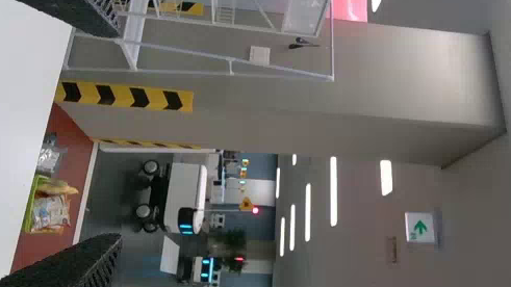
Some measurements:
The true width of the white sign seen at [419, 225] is 226 millimeters.
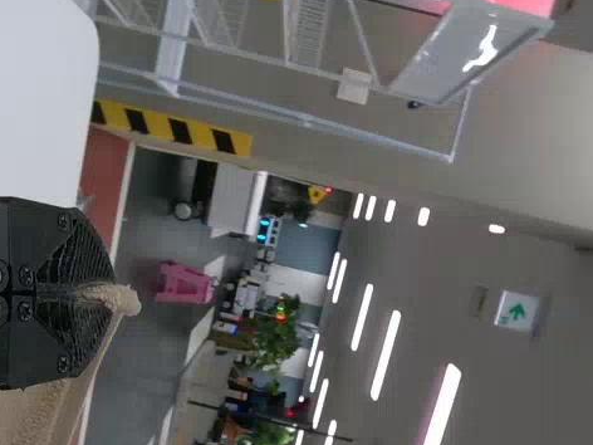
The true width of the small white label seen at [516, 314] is 233 millimeters.
